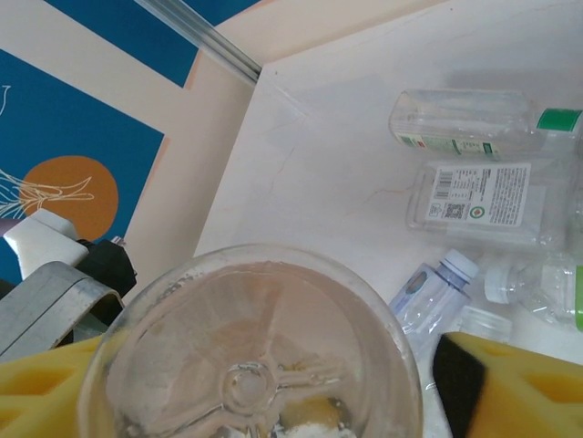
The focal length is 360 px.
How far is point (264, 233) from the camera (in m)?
0.608
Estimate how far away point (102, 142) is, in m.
0.666
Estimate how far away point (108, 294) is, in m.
0.111
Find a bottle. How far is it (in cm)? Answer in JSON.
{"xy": [460, 122], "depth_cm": 35.6}
